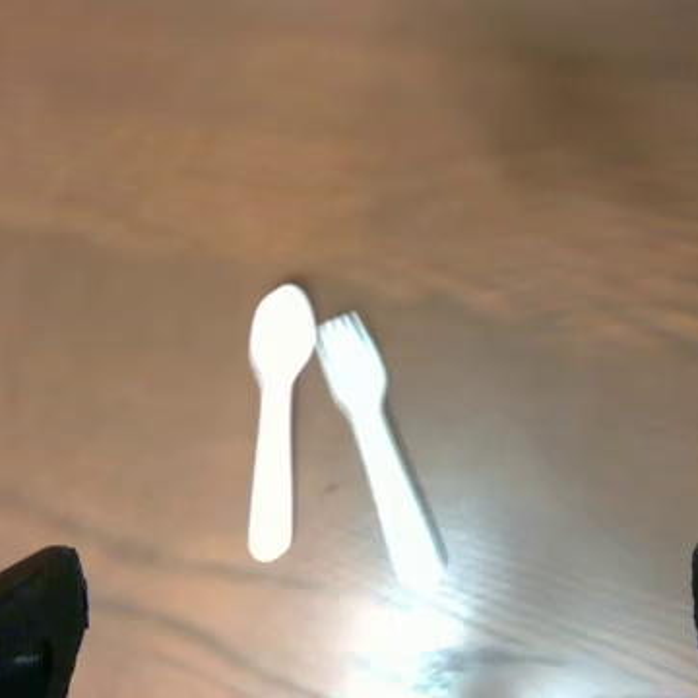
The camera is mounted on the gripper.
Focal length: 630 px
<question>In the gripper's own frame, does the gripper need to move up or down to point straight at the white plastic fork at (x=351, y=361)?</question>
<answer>down</answer>
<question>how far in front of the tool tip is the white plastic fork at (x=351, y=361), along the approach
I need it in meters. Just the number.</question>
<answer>0.261</answer>
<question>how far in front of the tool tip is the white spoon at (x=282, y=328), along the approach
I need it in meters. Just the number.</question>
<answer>0.276</answer>
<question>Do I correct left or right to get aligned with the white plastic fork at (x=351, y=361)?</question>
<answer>left</answer>
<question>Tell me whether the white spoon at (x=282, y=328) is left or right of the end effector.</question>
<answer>left</answer>
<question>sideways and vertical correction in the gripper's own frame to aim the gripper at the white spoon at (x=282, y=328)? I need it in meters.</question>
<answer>left: 0.075; down: 0.084</answer>
